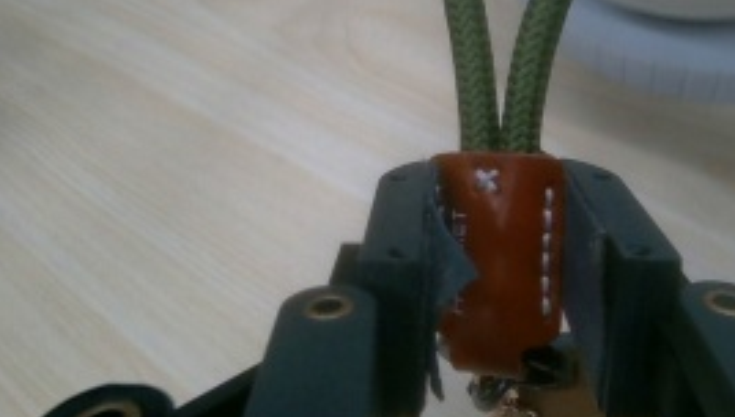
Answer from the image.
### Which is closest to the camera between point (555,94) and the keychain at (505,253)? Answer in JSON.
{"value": "keychain at (505,253)"}

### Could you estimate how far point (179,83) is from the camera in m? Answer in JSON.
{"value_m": 0.267}

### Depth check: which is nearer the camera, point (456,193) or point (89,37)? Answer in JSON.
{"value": "point (456,193)"}

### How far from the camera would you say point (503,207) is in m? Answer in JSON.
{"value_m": 0.081}

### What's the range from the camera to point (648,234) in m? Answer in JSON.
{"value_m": 0.069}

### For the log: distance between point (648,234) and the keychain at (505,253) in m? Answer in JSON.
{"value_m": 0.020}

